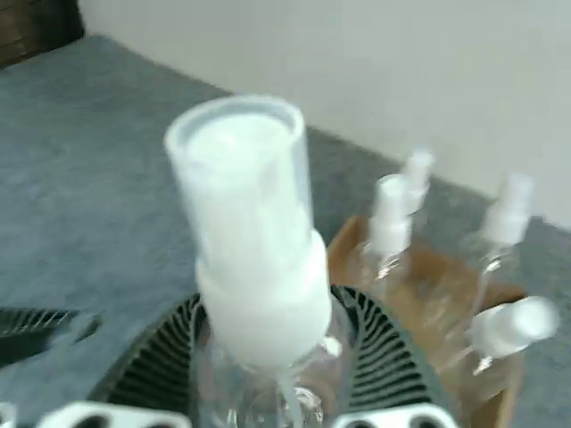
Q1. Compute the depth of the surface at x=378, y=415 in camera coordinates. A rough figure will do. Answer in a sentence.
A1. The camera is separated from the surface at x=378, y=415 by 3 inches.

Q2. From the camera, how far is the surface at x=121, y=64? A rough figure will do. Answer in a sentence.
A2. Along the camera's viewing axis, the surface at x=121, y=64 is 23 inches out.

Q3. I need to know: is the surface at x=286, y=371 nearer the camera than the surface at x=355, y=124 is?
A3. Yes.

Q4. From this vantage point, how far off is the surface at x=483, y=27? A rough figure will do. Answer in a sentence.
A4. The surface at x=483, y=27 appears at a camera distance of 13 inches.

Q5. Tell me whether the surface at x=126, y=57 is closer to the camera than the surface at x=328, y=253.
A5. No.

